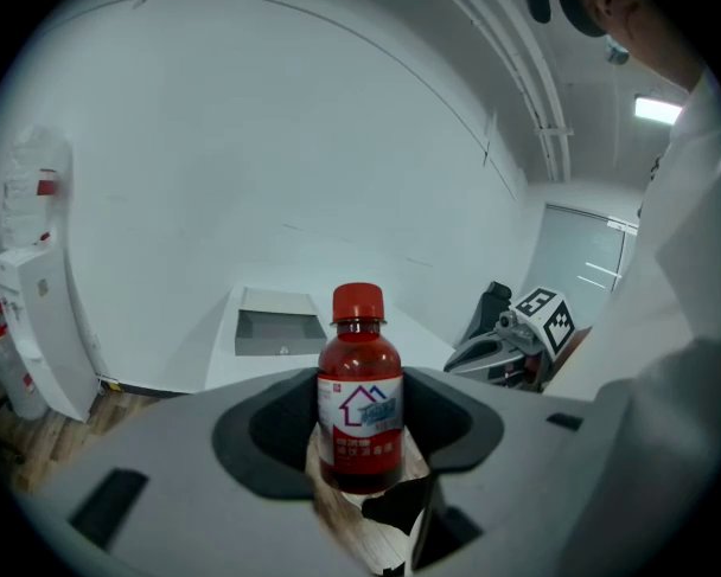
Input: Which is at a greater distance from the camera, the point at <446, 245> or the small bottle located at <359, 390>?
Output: the point at <446, 245>
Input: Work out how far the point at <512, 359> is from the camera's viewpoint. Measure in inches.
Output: 6.8 inches
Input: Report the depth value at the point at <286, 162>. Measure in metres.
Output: 0.543 metres
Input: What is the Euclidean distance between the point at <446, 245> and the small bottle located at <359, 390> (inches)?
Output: 49.4 inches
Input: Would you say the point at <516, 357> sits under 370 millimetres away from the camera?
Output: yep
